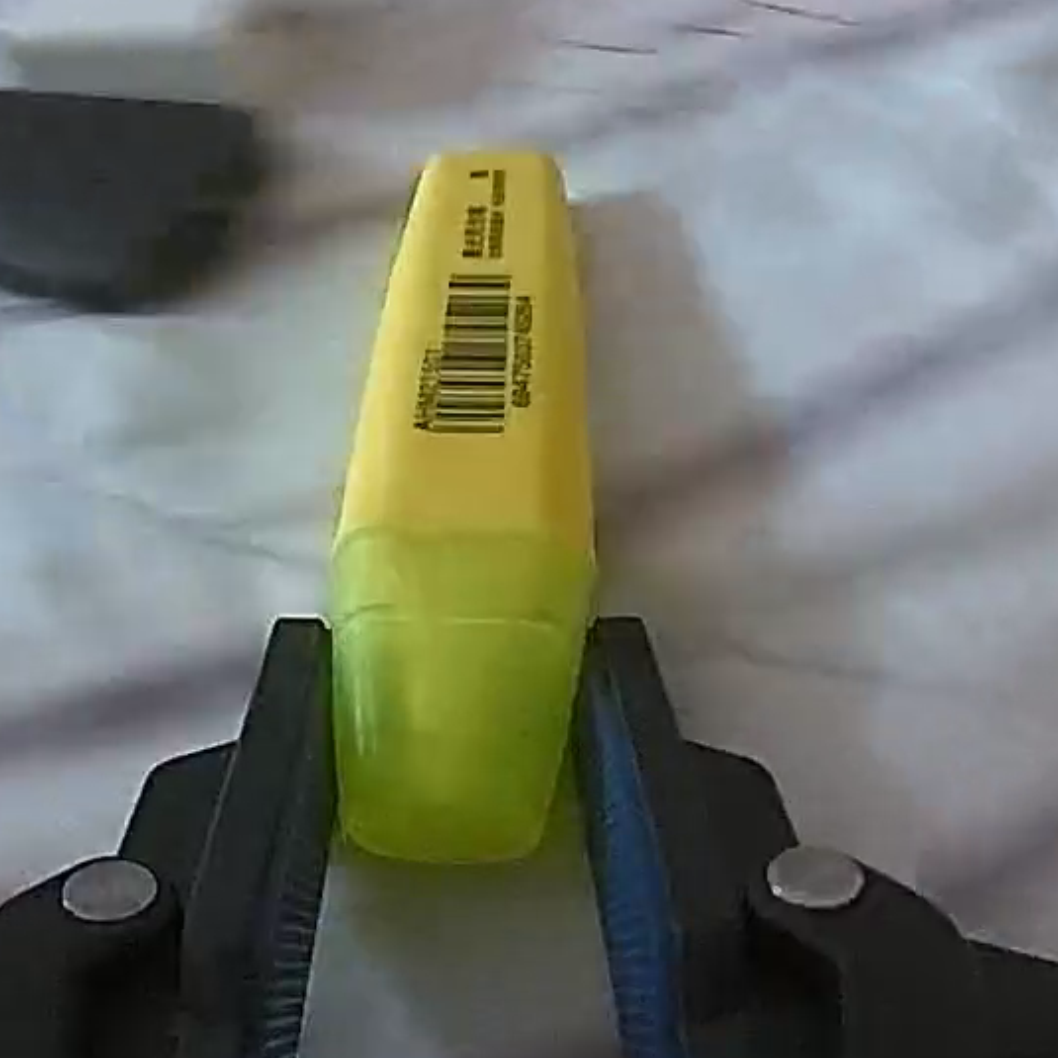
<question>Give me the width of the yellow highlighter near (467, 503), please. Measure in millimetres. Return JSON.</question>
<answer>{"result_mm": 23}</answer>
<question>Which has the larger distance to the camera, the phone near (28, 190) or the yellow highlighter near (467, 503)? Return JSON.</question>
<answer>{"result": "phone"}</answer>
